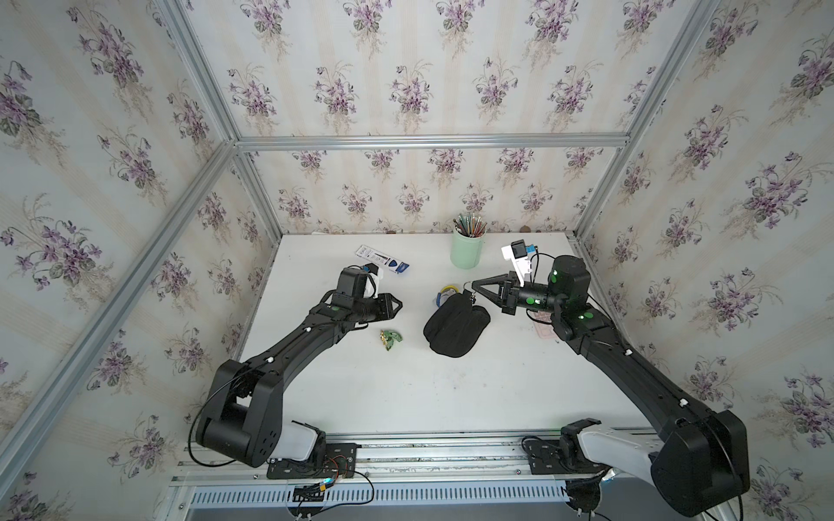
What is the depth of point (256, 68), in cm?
82.9
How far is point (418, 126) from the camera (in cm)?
97.1
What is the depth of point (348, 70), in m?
0.84
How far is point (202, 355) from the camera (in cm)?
84.5
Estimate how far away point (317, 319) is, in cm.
60.6
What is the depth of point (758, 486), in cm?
64.0
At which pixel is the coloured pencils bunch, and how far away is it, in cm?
(471, 226), 107.1 cm
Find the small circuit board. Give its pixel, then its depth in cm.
(314, 492), 72.4 cm
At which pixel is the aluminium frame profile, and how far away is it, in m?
(239, 142), 0.950 m
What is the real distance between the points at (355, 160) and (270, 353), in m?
0.74
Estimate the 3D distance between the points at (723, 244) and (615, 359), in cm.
47.6
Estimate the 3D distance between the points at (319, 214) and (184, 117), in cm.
49.9
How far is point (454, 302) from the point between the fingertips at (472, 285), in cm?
6.8
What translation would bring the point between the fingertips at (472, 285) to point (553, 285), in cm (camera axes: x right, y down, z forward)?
14.0, -0.5, -9.8
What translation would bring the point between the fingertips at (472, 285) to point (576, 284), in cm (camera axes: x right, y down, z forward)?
16.3, -1.1, -14.1
